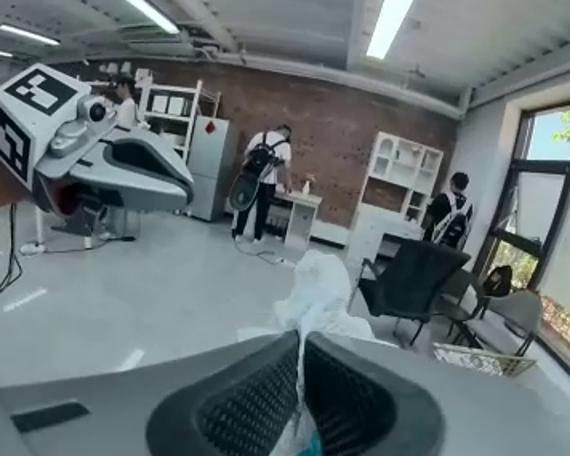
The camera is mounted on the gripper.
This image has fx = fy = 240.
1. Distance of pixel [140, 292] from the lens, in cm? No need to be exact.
About 191 cm.
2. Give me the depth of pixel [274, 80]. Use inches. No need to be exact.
About 147 in.
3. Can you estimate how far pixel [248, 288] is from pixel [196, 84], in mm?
About 3874 mm.
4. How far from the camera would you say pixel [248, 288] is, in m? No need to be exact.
About 2.40 m.
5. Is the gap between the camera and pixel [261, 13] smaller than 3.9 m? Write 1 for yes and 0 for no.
1
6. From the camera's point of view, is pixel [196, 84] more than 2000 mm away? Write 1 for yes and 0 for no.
1
